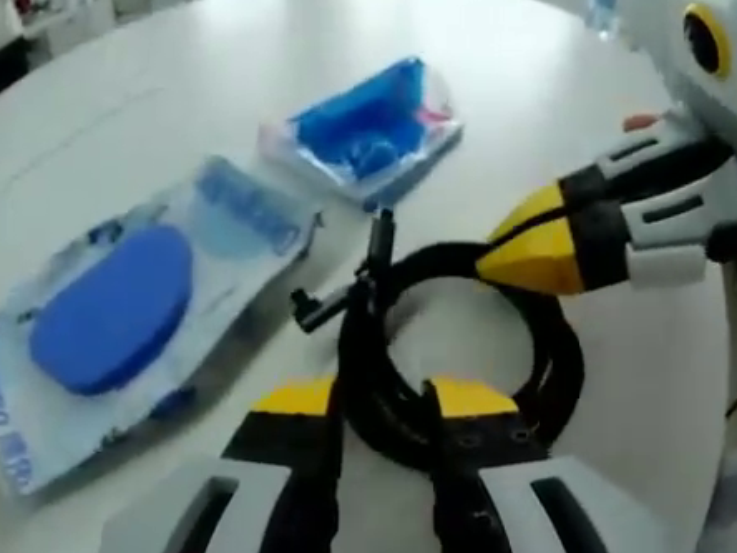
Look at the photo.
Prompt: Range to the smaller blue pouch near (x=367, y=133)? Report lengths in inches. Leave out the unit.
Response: 8.3

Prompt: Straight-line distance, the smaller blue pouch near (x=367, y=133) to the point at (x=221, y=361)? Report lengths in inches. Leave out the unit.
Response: 6.3

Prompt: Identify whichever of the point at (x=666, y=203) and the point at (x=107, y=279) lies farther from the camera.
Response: point at (x=107, y=279)

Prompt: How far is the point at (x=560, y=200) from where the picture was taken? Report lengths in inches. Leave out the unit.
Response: 5.1

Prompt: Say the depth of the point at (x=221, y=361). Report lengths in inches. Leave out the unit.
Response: 5.5

